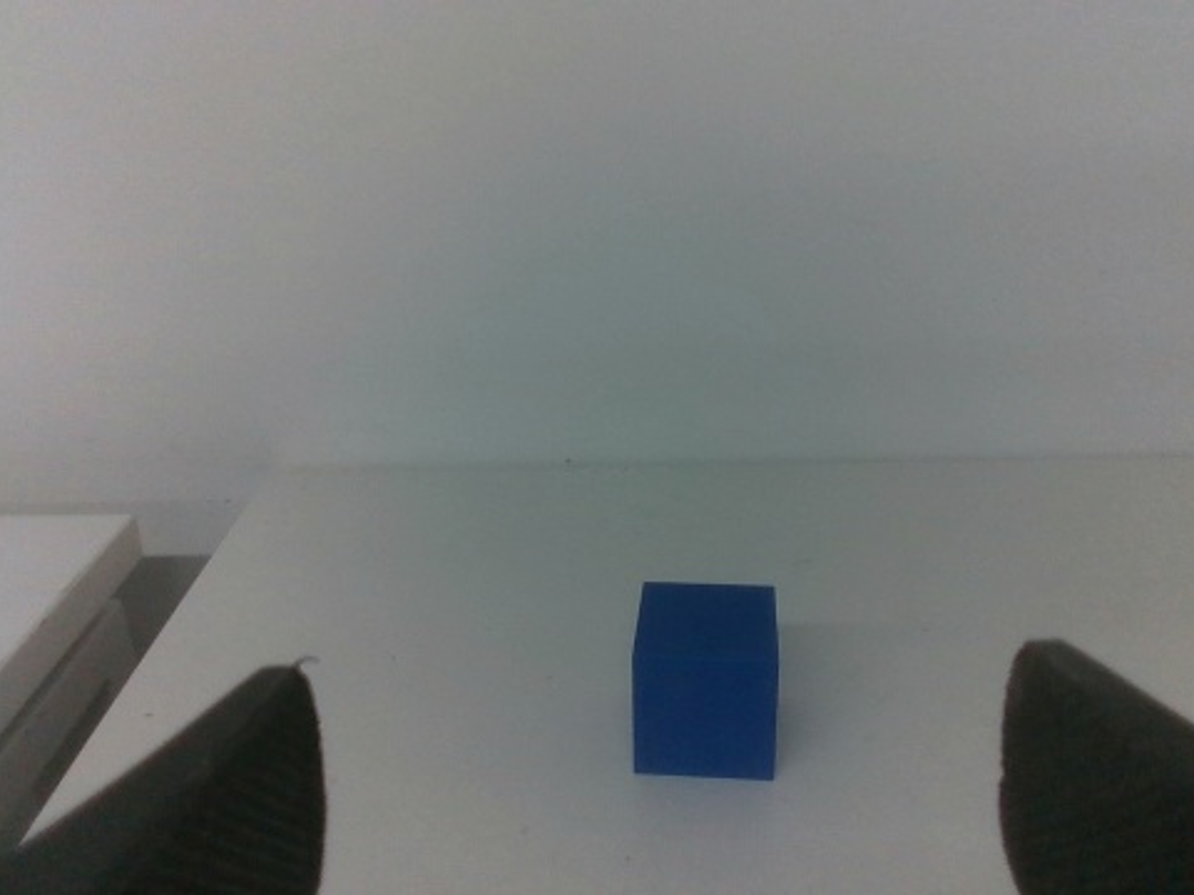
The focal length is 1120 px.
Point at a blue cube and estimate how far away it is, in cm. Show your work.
Position in the image: (705, 682)
Endpoints: (703, 775), (708, 584)
Size in pixels = sqrt((708 - 703)**2 + (775 - 584)**2) = 191 px
Physical size ~ 6.8 cm
Depth = focal length * physical size / size in pixels = 1120 * 6.8 / 191 = 39.9 cm
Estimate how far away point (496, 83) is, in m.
0.564
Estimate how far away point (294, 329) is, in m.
0.617
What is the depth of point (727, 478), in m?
0.630
